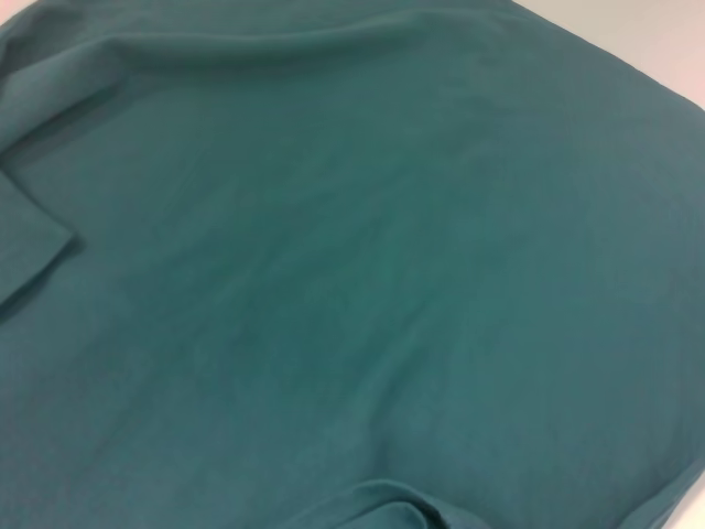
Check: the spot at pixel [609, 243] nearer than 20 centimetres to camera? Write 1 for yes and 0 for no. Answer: 0
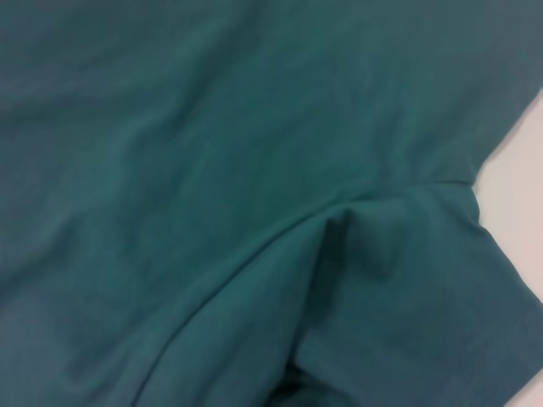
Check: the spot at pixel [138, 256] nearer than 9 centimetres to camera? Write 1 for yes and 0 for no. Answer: 0
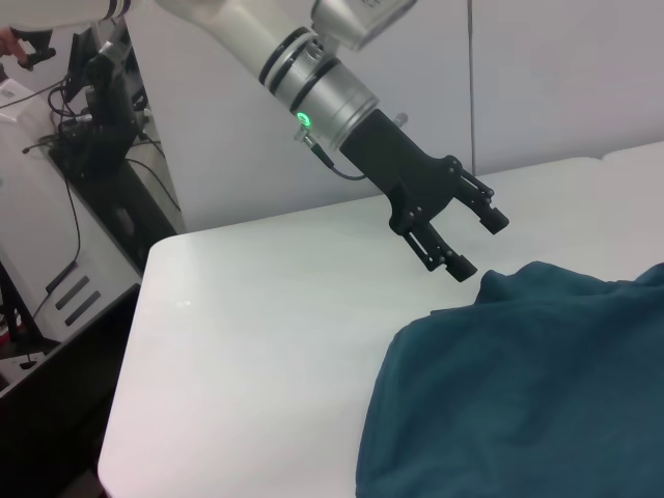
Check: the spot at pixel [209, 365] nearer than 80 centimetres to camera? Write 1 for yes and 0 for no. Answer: 1
